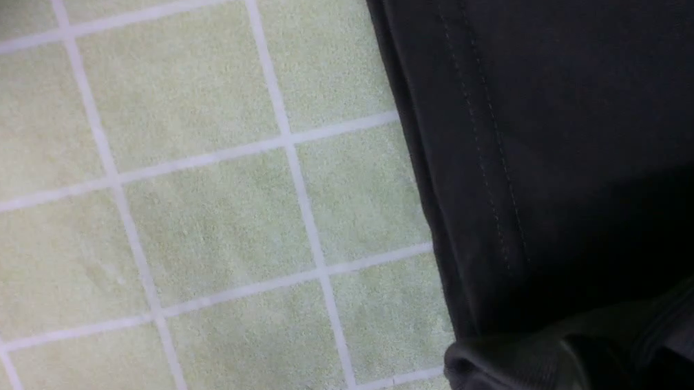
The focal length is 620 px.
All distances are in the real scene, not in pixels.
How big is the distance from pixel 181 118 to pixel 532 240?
0.100 meters

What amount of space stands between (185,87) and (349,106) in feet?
0.141

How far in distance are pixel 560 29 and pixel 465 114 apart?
31 millimetres

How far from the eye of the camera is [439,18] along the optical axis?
15.9 cm

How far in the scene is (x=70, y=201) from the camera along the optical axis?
173 mm

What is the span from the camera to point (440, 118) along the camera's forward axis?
164 millimetres

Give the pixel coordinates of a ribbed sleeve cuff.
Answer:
[509,370]

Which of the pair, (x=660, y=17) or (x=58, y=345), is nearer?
(x=660, y=17)

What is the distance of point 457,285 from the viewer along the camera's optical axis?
174mm

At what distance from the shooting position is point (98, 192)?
0.172 meters

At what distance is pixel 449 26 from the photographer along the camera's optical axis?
0.522 ft

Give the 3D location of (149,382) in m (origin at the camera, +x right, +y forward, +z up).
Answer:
(-0.057, 0.183, -0.055)

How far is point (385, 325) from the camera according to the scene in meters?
0.180

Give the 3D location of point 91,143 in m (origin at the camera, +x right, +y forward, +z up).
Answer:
(-0.067, 0.170, 0.013)

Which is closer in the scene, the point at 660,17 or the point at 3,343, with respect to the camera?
the point at 660,17

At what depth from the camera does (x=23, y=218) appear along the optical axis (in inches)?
6.84

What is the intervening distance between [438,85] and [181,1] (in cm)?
6.9

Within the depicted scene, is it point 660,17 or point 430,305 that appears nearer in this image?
point 660,17
